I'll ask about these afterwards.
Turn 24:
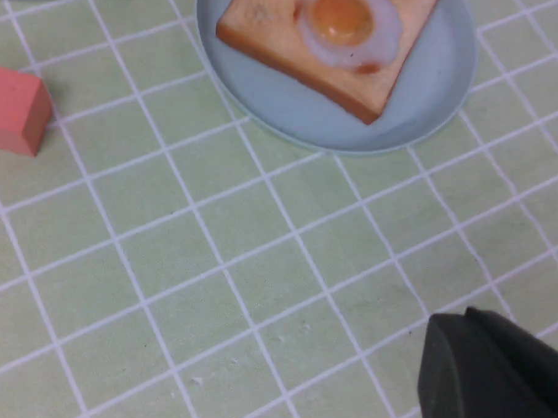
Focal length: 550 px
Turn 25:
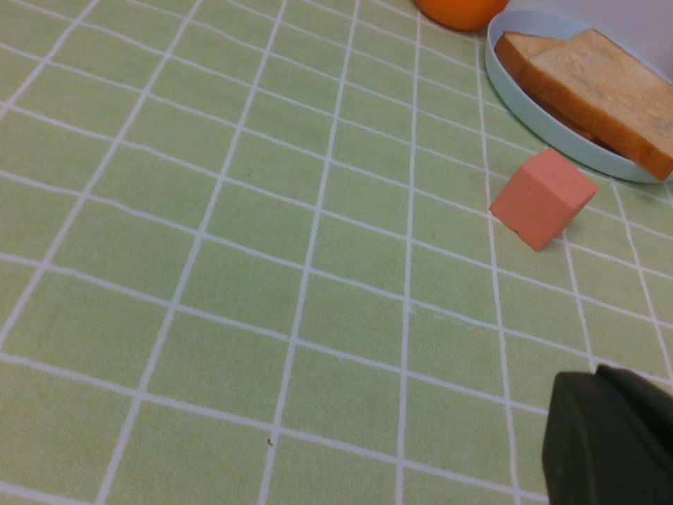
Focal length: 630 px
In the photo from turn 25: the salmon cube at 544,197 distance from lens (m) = 0.33
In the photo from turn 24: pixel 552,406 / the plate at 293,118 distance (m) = 0.30
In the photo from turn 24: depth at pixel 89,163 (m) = 0.33
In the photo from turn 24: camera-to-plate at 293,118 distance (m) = 0.37
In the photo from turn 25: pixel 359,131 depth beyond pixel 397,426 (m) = 0.14
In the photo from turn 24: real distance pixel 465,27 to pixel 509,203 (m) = 0.13
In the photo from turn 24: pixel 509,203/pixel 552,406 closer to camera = pixel 552,406
